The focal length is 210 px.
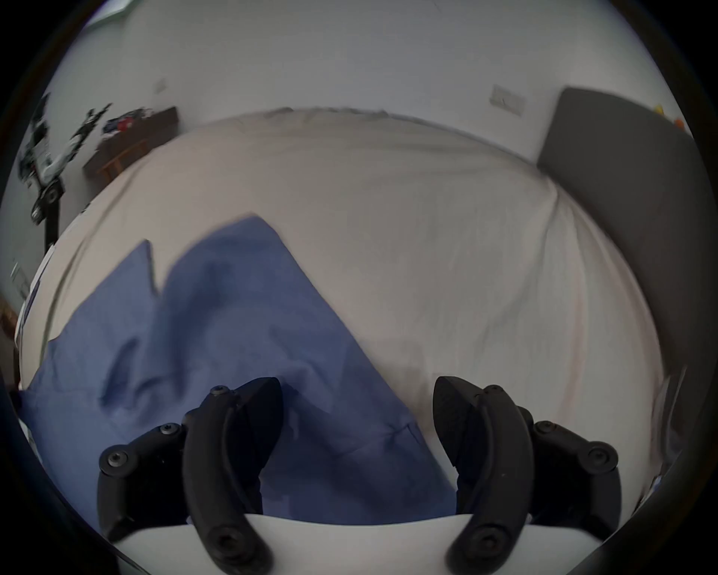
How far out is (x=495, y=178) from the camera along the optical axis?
32.5 centimetres

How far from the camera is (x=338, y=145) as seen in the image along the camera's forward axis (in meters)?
0.344

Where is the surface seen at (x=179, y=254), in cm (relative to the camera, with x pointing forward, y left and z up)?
(15.5, 17.3, 3.2)

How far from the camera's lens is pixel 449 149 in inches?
15.94

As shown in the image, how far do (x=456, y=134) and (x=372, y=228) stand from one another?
0.709 m

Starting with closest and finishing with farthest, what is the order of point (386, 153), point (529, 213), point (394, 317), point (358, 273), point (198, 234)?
point (394, 317) → point (358, 273) → point (198, 234) → point (529, 213) → point (386, 153)

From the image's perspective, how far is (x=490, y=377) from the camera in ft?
0.352

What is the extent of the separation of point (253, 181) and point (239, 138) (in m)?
0.348

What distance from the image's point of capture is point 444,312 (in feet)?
0.445

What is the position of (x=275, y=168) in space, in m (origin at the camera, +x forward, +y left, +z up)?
(0.267, 0.123, 0.176)

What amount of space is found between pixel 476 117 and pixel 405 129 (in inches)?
20.04

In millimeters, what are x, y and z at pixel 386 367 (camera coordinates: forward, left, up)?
(112, -15, -44)

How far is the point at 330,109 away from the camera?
0.700 meters

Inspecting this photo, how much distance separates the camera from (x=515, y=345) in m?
0.120

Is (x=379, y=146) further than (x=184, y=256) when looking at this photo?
Yes

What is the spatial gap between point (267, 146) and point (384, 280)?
39.3cm

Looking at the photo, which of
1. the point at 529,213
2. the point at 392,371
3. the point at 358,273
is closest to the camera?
the point at 392,371

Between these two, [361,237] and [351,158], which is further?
[351,158]

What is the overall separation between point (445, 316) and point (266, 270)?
13.0 centimetres

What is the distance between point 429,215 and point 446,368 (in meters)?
0.158

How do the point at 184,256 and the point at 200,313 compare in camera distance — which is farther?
the point at 184,256

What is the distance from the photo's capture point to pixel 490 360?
11.4 cm

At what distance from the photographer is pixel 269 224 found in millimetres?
183
